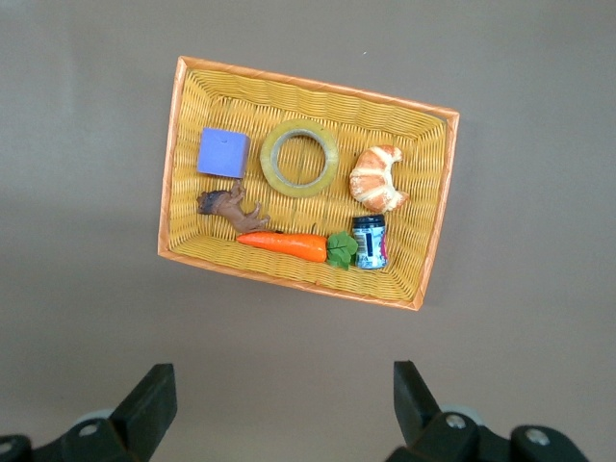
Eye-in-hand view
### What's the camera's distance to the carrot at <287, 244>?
The carrot at <287, 244> sits about 567 mm away.

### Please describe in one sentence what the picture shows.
The picture shows a rectangular woven basket on a plain grey surface, holding a blue block, a roll of tape, a croissant, a carrot, a brown animal figurine and a small blue container, with two black gripper fingers visible at the bottom edge.

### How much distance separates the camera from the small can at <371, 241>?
It's about 542 mm away.

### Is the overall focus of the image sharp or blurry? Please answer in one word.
Sharp

